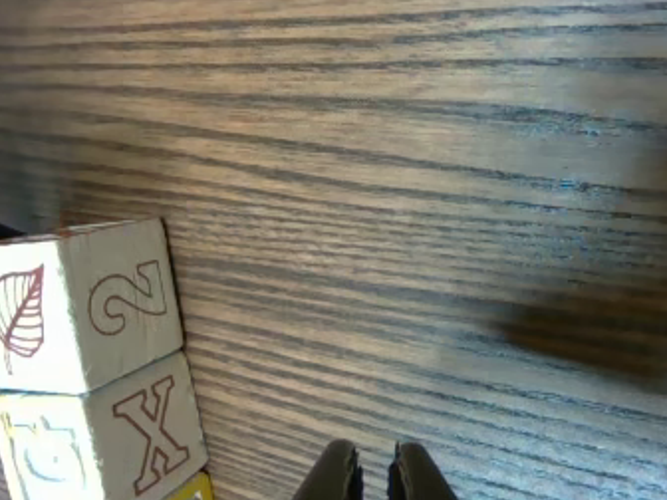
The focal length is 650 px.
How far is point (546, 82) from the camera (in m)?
0.105
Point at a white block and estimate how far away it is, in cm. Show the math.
Position in the image: (74, 304)
Edge pixels: (61, 230), (91, 390)
Size in the image = sqrt((91 - 61)^2 + (390 - 230)^2) = 163 px
True size ≈ 3.1 cm
Depth = focal length * true size / size in the image = 650 * 3.1 / 163 = 12.4 cm
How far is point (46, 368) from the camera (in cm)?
12.5
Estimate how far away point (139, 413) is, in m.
0.136
